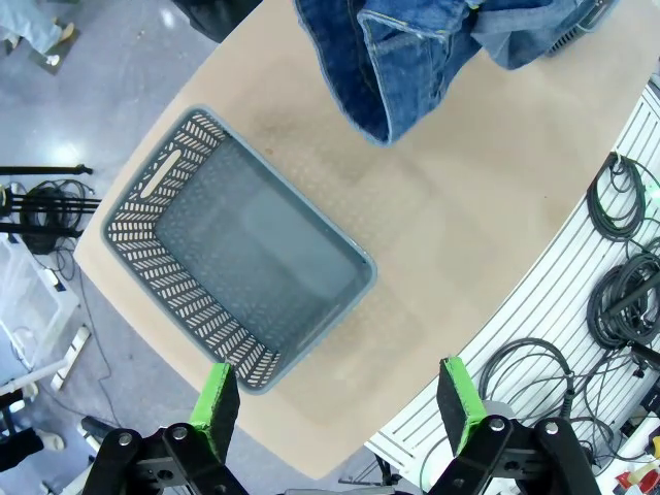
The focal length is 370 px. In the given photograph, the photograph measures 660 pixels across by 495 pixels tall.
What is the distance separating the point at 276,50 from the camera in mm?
515

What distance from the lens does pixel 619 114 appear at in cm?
47.1

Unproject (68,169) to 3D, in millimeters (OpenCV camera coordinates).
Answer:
(-1095, -334, 1278)

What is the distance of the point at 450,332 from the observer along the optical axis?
1.719 ft

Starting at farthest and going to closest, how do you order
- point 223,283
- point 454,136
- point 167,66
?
point 167,66
point 223,283
point 454,136

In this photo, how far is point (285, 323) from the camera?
0.539 metres

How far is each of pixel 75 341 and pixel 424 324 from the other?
5.614 ft

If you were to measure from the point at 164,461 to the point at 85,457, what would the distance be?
2.352 m

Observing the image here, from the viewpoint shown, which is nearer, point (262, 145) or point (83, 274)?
point (262, 145)

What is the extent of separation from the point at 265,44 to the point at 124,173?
1.020 feet

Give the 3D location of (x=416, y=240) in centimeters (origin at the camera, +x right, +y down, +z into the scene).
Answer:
(12.4, -1.2, 51.9)

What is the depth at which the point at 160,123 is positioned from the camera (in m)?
0.540

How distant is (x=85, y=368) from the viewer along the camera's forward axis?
1.521 metres

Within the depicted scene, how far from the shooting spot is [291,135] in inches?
20.61

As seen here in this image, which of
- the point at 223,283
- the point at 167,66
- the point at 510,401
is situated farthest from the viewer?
the point at 167,66

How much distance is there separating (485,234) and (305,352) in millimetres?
304

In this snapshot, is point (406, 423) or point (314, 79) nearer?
point (314, 79)

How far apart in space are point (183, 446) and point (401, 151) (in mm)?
487

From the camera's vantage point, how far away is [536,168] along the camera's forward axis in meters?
0.495

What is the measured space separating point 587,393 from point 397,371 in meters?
0.505

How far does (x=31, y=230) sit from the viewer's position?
1129 millimetres

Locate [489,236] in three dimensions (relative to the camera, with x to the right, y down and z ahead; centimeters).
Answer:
(23.4, -1.8, 50.9)
